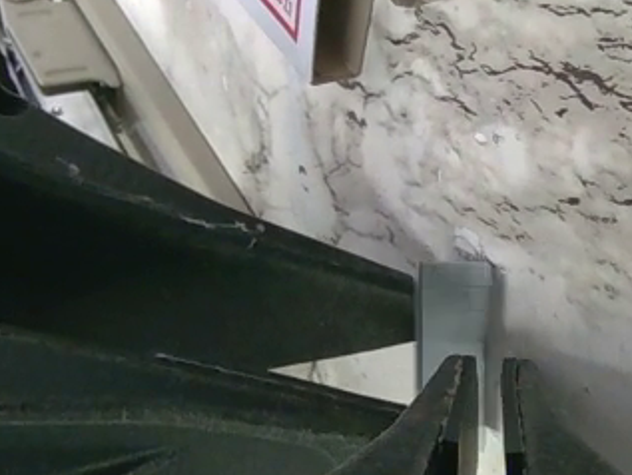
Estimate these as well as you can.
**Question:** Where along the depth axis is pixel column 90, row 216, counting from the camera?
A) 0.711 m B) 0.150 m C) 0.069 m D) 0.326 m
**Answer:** B) 0.150 m

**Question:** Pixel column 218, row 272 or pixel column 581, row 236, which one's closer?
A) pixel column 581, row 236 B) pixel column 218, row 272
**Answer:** A) pixel column 581, row 236

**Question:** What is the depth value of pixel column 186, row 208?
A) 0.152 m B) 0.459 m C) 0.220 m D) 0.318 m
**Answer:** A) 0.152 m

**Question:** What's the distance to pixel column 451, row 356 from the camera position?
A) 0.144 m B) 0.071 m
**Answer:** A) 0.144 m

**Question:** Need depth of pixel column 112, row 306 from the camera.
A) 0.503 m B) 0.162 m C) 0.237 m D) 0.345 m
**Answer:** B) 0.162 m

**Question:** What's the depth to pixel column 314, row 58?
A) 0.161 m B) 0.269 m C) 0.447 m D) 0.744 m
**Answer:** A) 0.161 m

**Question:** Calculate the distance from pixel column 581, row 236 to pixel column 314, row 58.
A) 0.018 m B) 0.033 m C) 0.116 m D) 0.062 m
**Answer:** D) 0.062 m

